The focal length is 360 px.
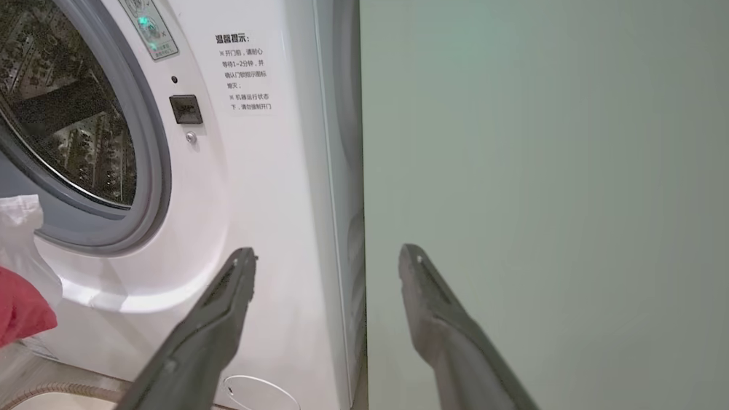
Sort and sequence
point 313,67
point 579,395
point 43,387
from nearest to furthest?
point 313,67 → point 579,395 → point 43,387

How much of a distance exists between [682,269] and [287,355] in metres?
0.359

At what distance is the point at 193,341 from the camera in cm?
6.8

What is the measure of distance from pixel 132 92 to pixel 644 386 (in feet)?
1.655

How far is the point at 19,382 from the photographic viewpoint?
0.581 m

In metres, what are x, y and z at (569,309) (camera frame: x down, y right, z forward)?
(0.083, 0.160, 0.298)

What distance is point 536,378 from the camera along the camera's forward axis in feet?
1.163

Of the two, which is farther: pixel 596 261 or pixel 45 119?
pixel 45 119

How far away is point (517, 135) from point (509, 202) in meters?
0.049

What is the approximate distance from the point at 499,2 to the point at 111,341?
1.989 feet

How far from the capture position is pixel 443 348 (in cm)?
7.7

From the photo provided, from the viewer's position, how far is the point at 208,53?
21.3 cm

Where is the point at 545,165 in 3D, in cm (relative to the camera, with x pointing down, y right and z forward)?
(-2.4, 11.0, 23.3)

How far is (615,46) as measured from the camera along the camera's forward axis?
7.49 inches

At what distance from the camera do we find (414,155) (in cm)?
24.1

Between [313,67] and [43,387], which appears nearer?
[313,67]

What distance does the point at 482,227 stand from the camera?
10.46 inches

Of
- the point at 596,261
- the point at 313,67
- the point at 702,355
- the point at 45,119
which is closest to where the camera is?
the point at 313,67

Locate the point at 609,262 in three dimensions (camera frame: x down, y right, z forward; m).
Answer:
(0.040, 0.170, 0.268)

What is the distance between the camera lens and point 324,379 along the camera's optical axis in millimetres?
417

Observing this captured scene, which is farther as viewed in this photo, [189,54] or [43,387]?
[43,387]

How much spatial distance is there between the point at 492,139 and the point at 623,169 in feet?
0.258

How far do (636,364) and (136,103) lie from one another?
1.538 feet
